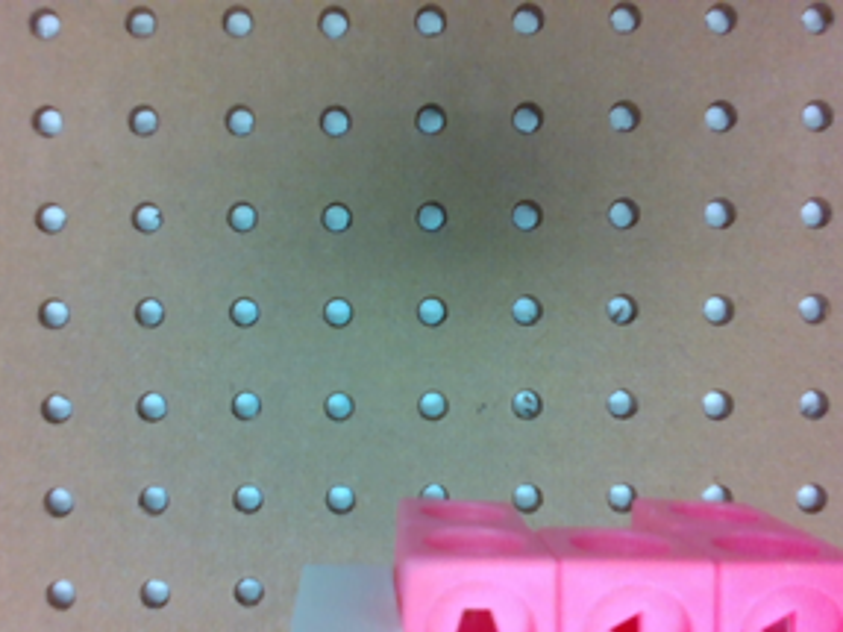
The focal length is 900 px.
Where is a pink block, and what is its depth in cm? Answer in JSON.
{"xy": [635, 589], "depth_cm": 10.5}
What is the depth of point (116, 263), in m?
0.234
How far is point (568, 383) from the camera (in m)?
0.235
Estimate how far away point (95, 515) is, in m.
0.237
